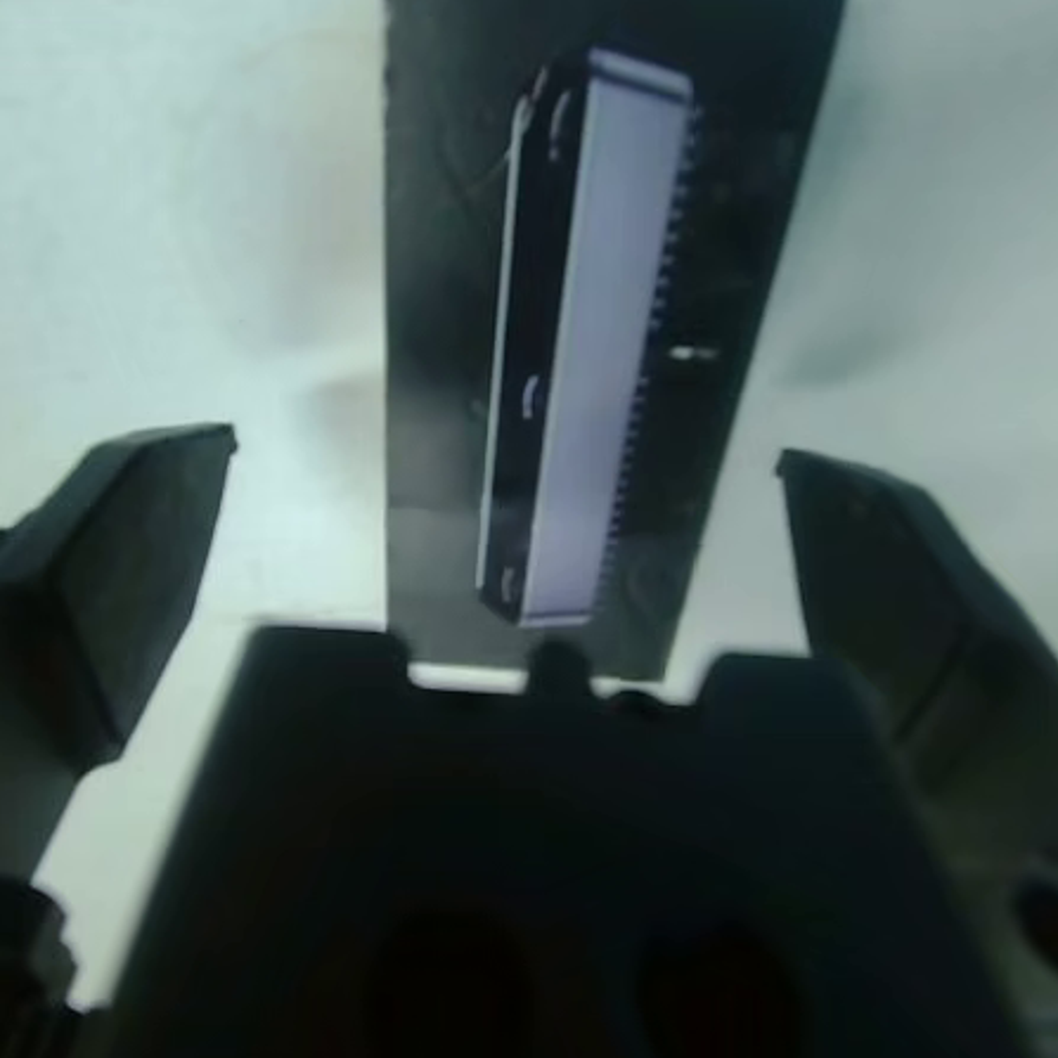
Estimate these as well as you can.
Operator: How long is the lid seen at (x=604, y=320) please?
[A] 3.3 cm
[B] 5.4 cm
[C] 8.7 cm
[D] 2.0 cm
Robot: C
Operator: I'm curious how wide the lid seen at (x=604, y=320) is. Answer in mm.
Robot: 22 mm
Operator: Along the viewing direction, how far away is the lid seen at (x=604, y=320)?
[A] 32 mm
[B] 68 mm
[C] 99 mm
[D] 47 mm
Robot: C
